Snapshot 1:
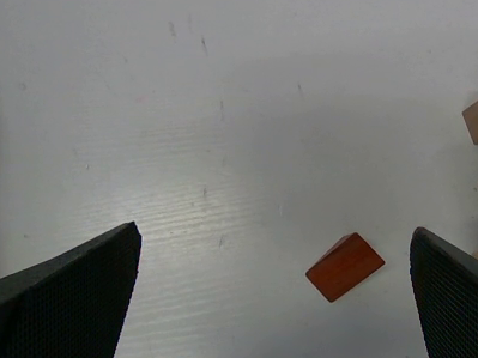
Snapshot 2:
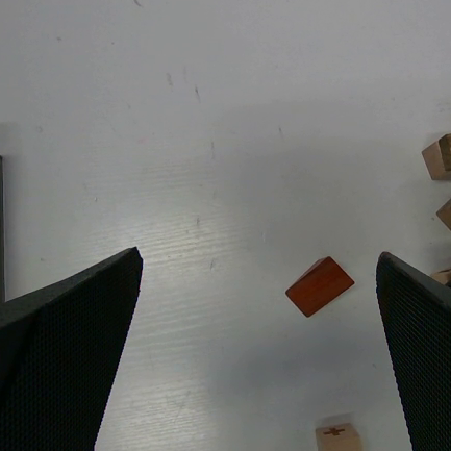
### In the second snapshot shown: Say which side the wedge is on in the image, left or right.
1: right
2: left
1

